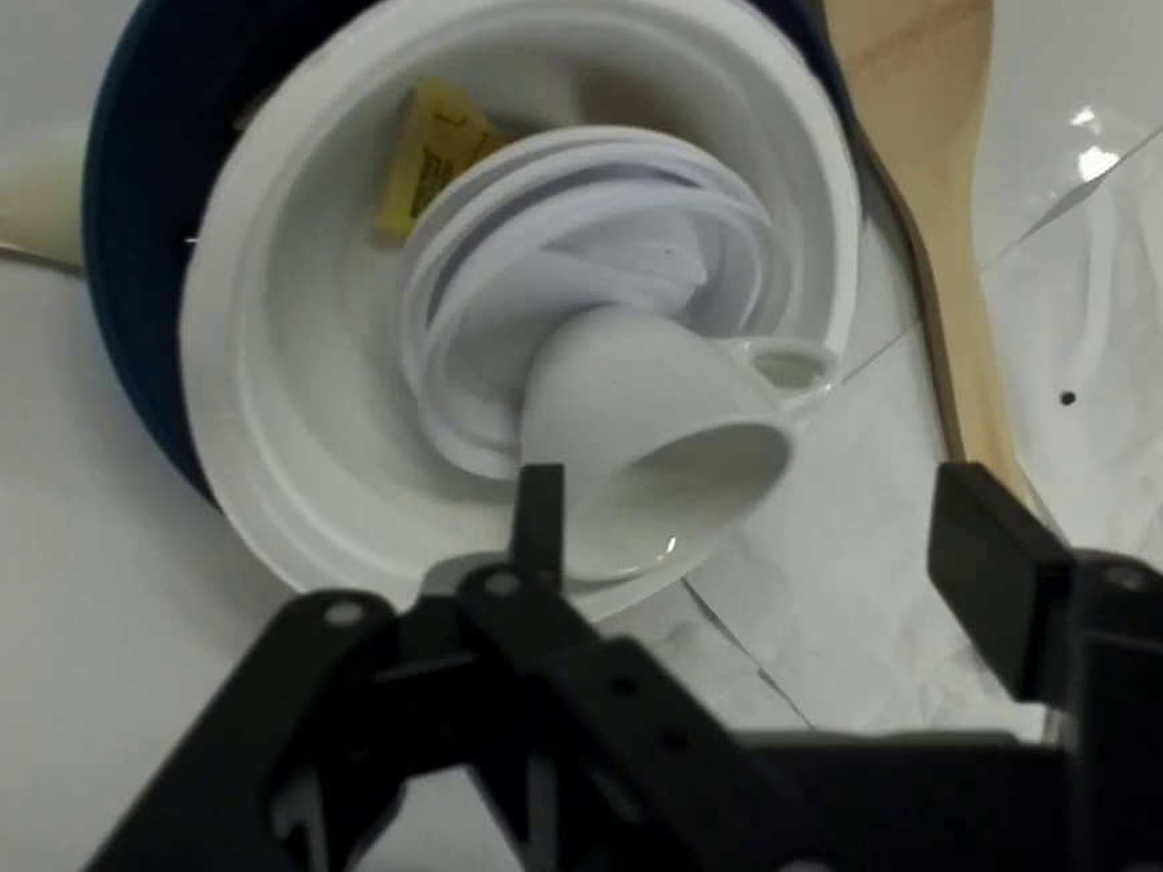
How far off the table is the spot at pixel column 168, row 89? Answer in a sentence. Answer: The spot at pixel column 168, row 89 is 2.1 inches above the table.
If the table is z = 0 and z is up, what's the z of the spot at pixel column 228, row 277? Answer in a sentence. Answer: The spot at pixel column 228, row 277 is 3.4 inches above the table.
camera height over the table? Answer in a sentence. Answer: The camera is 11.0 inches above the table.
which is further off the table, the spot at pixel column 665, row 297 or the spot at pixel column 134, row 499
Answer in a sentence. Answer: The one that's higher is the spot at pixel column 665, row 297.
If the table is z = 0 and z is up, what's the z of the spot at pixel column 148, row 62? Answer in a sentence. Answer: The spot at pixel column 148, row 62 is 2.2 inches above the table.
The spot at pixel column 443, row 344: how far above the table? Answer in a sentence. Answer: Measured up from the table, the spot at pixel column 443, row 344 is at 2.9 inches.
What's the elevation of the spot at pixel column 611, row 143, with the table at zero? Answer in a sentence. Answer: Relative to the table, the height of the spot at pixel column 611, row 143 is 2.9 inches.
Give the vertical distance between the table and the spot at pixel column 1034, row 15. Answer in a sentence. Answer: Relative to the table, the height of the spot at pixel column 1034, row 15 is 0.0 inches.
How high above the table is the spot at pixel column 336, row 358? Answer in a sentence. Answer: Measured up from the table, the spot at pixel column 336, row 358 is at 2.3 inches.
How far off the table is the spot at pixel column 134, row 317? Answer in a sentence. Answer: The spot at pixel column 134, row 317 is 2.4 inches above the table.
